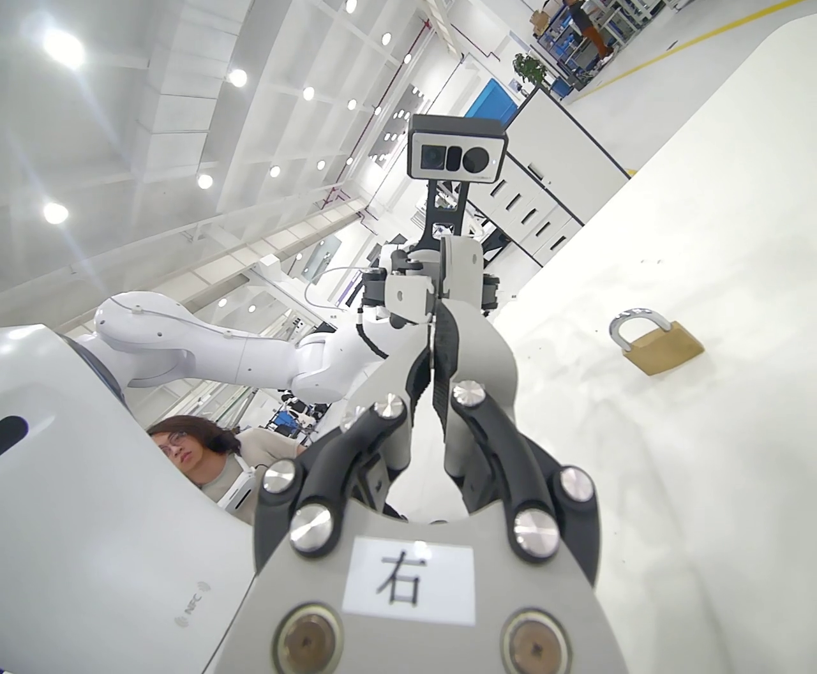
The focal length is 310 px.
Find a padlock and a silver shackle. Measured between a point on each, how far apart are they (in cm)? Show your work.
Padlock: pixel (667, 347), depth ~ 21.5 cm
Silver shackle: pixel (628, 314), depth ~ 21.7 cm
Offset across the image ~ 3.9 cm
Depth offset = 21.7 - 21.5 = 0.2 cm
Distance = sqrt(offset across the image**2 + depth offset**2) = sqrt(3.9**2 + 0.2**2) = 3.9 cm
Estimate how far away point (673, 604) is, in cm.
13.5
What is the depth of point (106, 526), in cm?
24.8
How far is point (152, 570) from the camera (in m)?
0.251
